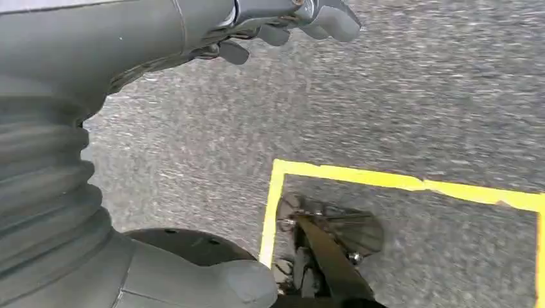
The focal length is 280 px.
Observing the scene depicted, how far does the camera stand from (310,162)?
0.972 ft

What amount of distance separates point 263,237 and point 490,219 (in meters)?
0.218

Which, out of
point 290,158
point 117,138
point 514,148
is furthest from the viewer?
point 117,138

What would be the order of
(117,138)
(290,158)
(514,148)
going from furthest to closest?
(117,138), (290,158), (514,148)

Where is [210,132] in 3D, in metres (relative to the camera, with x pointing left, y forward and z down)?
(0.087, 0.359, -0.030)

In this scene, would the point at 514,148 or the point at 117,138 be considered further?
the point at 117,138

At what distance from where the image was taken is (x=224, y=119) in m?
0.350

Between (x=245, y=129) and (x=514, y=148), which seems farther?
(x=245, y=129)

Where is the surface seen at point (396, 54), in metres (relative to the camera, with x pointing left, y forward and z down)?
(-0.114, 0.261, -0.096)

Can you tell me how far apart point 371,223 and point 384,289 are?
0.063m

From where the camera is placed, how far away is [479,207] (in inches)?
8.97

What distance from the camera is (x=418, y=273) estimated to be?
0.246 meters

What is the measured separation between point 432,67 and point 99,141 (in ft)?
1.634

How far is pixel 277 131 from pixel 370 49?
129mm

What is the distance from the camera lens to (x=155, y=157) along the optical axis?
15.89 inches

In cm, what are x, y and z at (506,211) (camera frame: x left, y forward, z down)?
(-18.5, 22.0, 4.5)

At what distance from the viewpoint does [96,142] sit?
0.472 metres

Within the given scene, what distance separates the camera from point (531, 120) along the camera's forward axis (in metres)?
0.215

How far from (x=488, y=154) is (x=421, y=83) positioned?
0.269 ft

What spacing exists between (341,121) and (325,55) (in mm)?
74

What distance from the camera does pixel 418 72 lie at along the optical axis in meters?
0.252

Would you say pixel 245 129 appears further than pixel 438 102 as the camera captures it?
Yes

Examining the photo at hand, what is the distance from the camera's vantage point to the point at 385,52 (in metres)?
0.266
